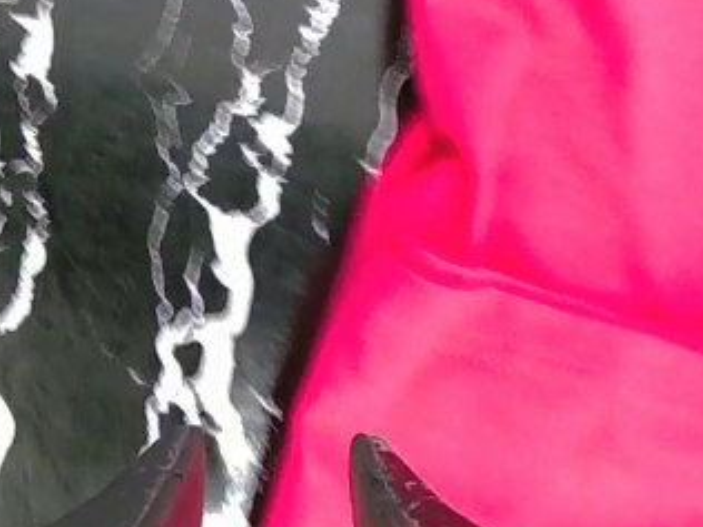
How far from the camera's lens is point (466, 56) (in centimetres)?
24.1

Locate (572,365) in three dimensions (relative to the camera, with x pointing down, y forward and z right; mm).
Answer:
(29, 245, 61)

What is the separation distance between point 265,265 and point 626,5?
0.127 m

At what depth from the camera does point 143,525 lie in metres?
0.097

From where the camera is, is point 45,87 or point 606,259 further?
point 606,259

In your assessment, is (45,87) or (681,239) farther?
(681,239)

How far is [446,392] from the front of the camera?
233 millimetres

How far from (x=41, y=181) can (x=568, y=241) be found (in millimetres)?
144

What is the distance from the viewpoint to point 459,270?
0.234m

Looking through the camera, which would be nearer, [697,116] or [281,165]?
[281,165]

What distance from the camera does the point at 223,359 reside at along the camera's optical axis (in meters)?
0.231

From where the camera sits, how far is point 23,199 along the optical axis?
0.219m

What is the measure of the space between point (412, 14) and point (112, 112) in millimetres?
85

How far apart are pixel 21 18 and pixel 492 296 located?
14.3cm

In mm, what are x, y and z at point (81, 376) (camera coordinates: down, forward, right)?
(30, 220, -71)

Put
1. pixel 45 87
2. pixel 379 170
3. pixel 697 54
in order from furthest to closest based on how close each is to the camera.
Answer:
pixel 697 54, pixel 379 170, pixel 45 87

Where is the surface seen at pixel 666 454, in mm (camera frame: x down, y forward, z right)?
(56, 253, 91)

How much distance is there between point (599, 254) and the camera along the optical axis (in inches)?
9.92

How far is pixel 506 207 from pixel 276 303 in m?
0.068

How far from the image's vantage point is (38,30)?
223mm

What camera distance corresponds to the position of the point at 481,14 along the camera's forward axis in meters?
0.244

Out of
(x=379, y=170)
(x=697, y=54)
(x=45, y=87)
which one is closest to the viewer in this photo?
(x=45, y=87)

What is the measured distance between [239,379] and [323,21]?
0.101m
